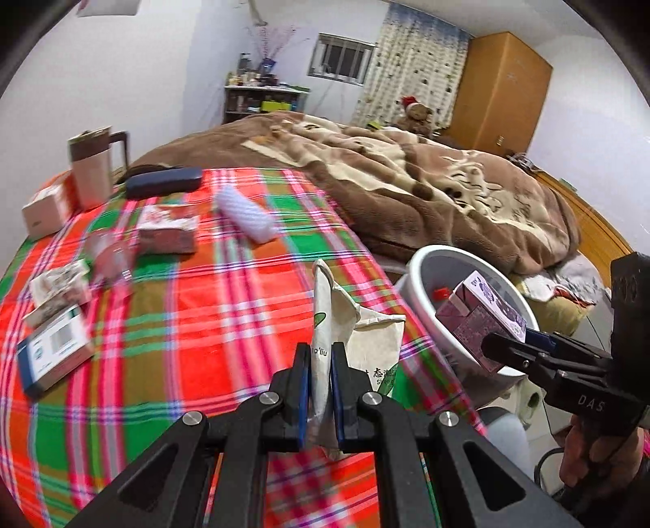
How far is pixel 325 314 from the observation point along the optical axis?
116 millimetres

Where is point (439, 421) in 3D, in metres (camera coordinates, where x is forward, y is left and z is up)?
(0.060, -0.035, -0.040)

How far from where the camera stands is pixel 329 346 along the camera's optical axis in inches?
4.23

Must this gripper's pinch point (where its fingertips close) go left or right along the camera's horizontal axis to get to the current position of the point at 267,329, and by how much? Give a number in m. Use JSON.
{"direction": "left", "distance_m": 0.047}

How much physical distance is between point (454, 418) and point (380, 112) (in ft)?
8.752

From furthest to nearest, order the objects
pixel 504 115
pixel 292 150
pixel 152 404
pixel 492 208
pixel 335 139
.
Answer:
pixel 504 115 > pixel 335 139 > pixel 492 208 > pixel 292 150 > pixel 152 404

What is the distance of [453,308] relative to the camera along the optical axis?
0.165 metres

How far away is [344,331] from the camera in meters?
0.125

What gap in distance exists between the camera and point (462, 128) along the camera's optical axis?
64.17 inches

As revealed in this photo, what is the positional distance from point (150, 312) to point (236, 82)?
239.8cm

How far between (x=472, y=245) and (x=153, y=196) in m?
0.719

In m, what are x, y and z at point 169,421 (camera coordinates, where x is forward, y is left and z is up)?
(0.131, 0.107, -0.095)

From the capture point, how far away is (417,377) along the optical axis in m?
0.201

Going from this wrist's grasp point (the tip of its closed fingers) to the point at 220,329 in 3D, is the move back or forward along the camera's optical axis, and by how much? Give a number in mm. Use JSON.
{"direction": "forward", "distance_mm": 67}

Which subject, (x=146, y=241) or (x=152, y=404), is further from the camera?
(x=146, y=241)

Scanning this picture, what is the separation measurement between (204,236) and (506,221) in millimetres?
954

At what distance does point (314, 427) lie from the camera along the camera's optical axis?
9.0 cm

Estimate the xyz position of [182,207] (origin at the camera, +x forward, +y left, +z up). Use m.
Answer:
(0.254, 0.166, 0.092)

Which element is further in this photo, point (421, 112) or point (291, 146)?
point (421, 112)

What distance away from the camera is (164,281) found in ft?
0.712

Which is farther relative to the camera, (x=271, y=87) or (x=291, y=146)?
(x=271, y=87)

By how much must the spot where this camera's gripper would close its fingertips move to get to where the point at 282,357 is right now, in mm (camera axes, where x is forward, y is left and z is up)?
(63, 31, -23)

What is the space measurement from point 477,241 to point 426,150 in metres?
0.564

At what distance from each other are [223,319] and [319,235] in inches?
6.92

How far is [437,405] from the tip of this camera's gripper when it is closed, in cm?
13.2

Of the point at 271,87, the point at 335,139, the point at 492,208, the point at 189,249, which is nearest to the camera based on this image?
the point at 189,249

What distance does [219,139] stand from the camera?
0.592m
